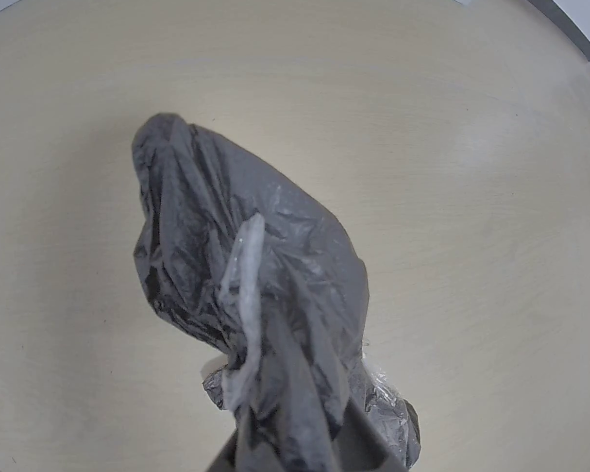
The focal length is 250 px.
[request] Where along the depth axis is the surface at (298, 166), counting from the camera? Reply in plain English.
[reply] The surface at (298, 166) sits 17.4 cm from the camera.
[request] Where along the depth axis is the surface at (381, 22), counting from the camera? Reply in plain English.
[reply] The surface at (381, 22) sits 23.8 cm from the camera.
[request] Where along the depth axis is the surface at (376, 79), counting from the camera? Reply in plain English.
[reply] The surface at (376, 79) sits 21.0 cm from the camera.
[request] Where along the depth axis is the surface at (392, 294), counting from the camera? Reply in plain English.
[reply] The surface at (392, 294) sits 16.8 cm from the camera.
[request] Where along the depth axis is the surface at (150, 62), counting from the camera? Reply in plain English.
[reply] The surface at (150, 62) sits 16.9 cm from the camera.
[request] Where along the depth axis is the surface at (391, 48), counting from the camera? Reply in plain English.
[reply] The surface at (391, 48) sits 22.8 cm from the camera.
